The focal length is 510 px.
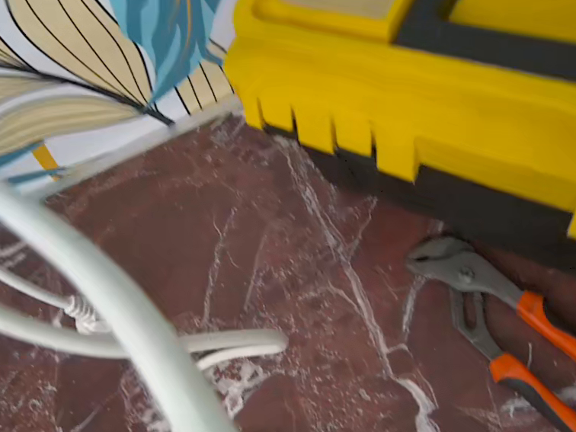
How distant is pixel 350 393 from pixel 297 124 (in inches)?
7.45

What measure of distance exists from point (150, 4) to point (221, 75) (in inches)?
3.92

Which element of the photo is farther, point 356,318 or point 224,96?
point 224,96

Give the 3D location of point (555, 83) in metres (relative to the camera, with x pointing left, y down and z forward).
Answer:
(-0.108, -0.049, 0.213)

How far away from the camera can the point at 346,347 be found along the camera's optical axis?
1.277 ft

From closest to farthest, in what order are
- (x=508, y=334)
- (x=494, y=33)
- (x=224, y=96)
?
(x=494, y=33)
(x=508, y=334)
(x=224, y=96)

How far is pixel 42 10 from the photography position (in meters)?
0.474

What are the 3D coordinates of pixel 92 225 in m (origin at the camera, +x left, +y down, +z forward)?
(0.209, 0.013, 0.557)

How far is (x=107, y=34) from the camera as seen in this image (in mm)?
501

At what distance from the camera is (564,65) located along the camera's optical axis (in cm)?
21.7

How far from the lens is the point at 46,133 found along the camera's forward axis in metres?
0.585

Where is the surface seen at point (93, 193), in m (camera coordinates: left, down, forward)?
(0.214, -0.020, 0.576)

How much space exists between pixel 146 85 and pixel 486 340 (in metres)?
0.406

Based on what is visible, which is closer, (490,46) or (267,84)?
(490,46)

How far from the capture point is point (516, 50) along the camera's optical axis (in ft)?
0.751

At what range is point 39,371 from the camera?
507 mm

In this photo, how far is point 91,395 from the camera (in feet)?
1.541

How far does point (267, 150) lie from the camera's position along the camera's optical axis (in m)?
0.500

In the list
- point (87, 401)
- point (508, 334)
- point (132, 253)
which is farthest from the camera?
point (132, 253)

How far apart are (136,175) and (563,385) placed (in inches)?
17.33

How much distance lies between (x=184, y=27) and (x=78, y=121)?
0.162m

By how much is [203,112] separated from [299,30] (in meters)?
0.304

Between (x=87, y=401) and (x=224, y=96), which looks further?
(x=224, y=96)
